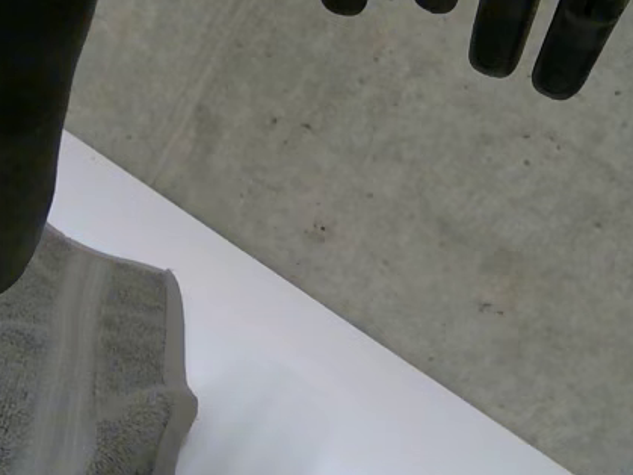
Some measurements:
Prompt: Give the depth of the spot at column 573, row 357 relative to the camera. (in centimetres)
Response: 65.5 cm

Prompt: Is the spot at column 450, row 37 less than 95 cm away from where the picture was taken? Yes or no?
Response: yes

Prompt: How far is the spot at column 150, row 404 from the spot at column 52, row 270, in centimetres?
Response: 14.4 cm

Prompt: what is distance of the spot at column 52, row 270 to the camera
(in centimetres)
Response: 45.5 cm

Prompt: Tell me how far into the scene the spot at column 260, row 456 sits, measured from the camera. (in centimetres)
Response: 42.5 cm

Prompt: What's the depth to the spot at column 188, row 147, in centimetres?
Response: 70.8 cm

